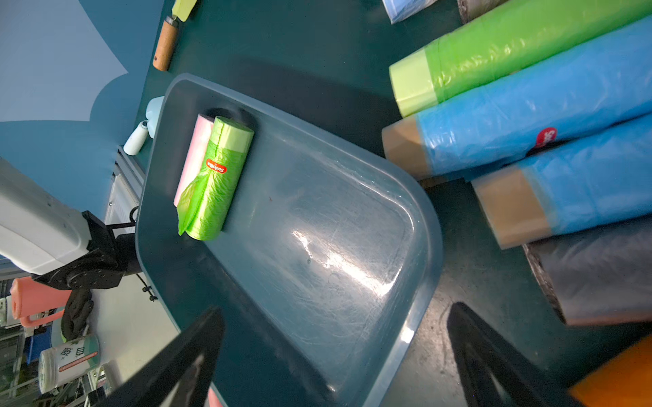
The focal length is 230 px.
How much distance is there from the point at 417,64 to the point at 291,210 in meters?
0.18

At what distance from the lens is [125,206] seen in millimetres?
532

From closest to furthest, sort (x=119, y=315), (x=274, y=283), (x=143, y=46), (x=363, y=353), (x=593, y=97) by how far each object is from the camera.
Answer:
(x=593, y=97) → (x=363, y=353) → (x=274, y=283) → (x=143, y=46) → (x=119, y=315)

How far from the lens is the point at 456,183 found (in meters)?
0.18

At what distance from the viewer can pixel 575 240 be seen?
12.3cm

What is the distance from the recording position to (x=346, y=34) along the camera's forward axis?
23.7 centimetres

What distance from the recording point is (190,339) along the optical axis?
0.246 feet

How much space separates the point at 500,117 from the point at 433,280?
0.10m

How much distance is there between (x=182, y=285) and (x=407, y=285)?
0.28 m

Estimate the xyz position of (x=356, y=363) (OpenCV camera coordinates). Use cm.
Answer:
(3.1, 15.2, 22.0)

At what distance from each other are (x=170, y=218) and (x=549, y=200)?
42.4 centimetres

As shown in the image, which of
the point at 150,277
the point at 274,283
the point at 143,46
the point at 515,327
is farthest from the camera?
the point at 143,46

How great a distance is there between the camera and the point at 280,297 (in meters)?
0.27

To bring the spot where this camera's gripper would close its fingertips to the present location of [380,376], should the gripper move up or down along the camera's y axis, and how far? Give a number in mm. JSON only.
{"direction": "down", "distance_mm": 51}

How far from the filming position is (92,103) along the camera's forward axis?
486 millimetres

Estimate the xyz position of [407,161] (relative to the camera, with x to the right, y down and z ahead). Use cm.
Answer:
(5.9, -2.2, 16.2)

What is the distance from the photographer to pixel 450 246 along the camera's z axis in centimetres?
18.4

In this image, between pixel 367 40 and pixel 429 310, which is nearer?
pixel 429 310

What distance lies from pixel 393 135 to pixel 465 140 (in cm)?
4.5

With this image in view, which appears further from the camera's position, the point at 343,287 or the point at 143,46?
the point at 143,46

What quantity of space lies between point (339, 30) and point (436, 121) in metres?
0.16

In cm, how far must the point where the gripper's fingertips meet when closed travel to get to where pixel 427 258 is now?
6.3

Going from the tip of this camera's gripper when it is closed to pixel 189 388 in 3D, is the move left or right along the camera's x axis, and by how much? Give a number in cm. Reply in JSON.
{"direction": "left", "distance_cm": 5.2}

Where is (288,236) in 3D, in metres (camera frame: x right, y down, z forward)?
(-0.042, 0.046, 0.267)

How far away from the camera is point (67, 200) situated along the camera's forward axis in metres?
0.55

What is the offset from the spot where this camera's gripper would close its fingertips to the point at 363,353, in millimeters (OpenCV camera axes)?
(32, 90, 122)
